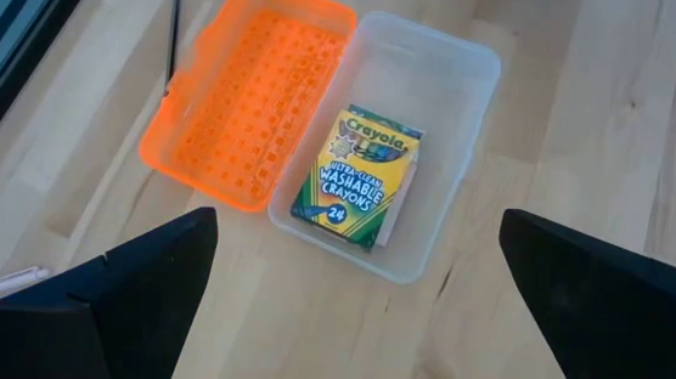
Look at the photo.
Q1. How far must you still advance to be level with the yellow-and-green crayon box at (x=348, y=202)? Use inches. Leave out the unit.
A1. 7

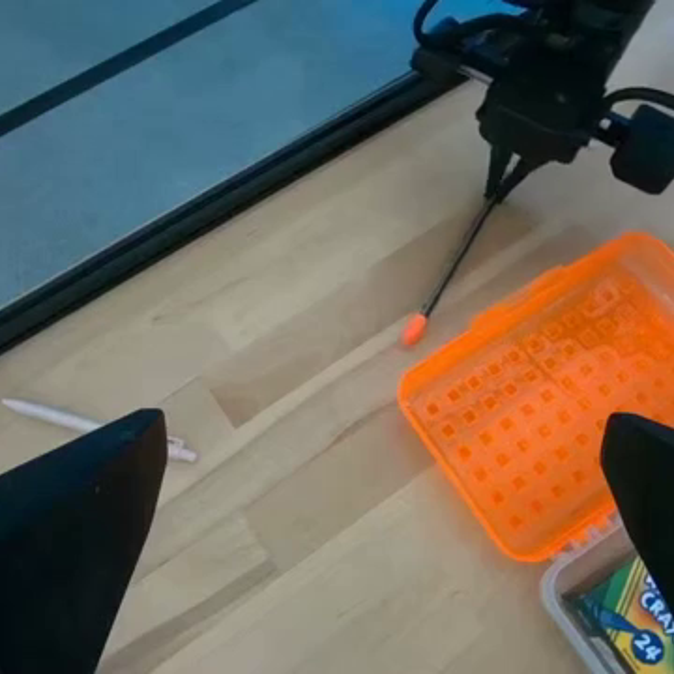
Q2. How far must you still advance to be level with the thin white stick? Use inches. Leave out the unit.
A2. 11

